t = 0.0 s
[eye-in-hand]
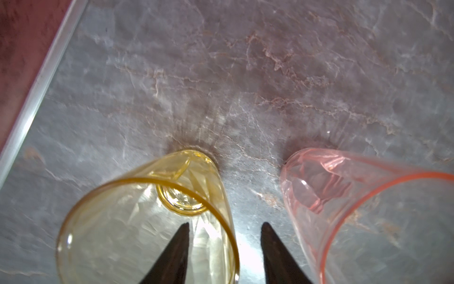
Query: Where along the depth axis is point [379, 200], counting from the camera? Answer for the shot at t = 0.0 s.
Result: 6.6 inches.
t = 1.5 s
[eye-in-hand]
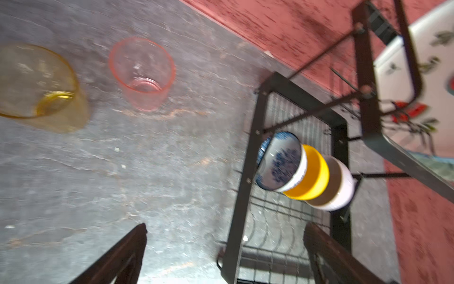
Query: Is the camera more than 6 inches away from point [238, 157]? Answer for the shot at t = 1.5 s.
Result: Yep.
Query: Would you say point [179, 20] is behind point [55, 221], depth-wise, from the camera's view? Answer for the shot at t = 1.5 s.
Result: Yep.
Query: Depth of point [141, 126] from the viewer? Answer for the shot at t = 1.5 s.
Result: 11.6 inches.
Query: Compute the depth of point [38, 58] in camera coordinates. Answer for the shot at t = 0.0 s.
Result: 5.7 inches.
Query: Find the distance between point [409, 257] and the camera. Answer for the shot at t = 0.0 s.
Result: 7.1 inches.
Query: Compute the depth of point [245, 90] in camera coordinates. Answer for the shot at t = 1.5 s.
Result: 16.4 inches.
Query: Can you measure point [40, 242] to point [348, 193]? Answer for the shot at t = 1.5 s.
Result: 19.4 inches.
